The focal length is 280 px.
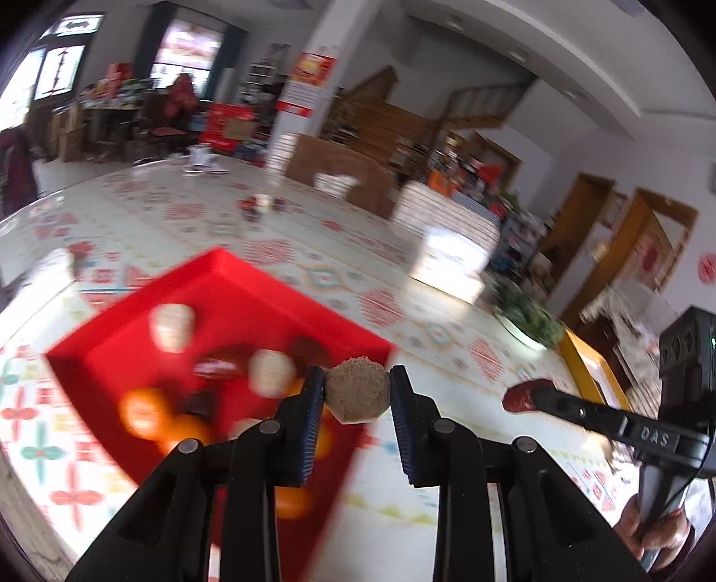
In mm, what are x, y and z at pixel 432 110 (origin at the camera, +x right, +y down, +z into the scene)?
(1411, -3583, 4105)

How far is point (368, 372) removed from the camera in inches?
4.92

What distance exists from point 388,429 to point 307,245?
32.4 centimetres

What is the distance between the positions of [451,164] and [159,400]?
3113 millimetres

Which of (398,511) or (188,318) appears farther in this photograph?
(188,318)

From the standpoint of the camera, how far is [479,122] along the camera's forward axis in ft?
12.031

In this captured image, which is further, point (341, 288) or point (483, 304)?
point (483, 304)

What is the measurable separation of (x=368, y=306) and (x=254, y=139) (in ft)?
8.885

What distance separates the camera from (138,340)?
0.187 meters

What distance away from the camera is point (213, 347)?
0.731ft

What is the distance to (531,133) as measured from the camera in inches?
134.11

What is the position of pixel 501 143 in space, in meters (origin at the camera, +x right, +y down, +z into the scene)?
(2.527, -2.780, 3.748)

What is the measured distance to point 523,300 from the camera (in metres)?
0.514

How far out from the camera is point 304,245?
0.448 m

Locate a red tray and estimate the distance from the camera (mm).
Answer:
[215, 278], 292 mm

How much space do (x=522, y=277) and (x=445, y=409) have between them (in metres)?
3.910

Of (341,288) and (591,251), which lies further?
(591,251)

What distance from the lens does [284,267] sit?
374 mm
